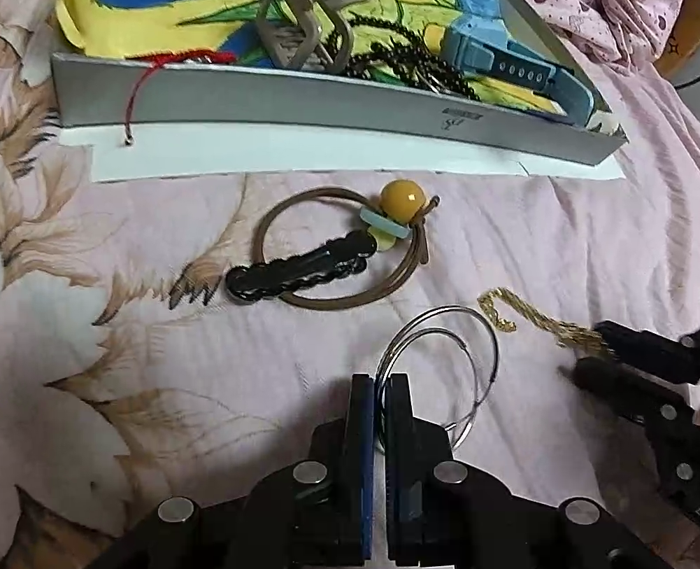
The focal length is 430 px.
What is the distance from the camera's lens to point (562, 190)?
0.242 metres

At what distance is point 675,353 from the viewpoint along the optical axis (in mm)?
156

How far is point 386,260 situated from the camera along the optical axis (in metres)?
0.162

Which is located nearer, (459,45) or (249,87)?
(249,87)

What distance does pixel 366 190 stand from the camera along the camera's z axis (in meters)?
0.179

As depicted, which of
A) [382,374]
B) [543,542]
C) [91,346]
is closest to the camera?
[543,542]

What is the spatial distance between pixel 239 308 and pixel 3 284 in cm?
8.2

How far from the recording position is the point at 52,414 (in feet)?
0.315

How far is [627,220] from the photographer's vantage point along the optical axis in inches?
10.17

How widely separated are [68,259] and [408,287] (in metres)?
0.122

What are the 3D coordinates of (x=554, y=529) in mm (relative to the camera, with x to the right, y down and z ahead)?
(38, 46, 64)

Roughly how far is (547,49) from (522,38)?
3.2 cm

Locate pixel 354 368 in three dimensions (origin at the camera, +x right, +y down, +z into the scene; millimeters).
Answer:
(1, 27, 137)

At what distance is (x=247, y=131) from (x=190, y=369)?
104mm

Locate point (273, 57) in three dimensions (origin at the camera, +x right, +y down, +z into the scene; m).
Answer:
(-0.040, -0.114, 0.194)

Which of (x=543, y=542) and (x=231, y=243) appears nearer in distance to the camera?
(x=543, y=542)

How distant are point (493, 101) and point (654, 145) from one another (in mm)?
240

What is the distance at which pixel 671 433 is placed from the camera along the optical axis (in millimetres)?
128

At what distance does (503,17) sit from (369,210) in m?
0.327

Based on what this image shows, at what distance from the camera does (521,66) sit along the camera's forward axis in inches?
8.45

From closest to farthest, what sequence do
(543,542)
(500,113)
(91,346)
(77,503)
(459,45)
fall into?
(543,542), (77,503), (91,346), (500,113), (459,45)

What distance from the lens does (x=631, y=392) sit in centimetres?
15.2

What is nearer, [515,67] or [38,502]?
[38,502]
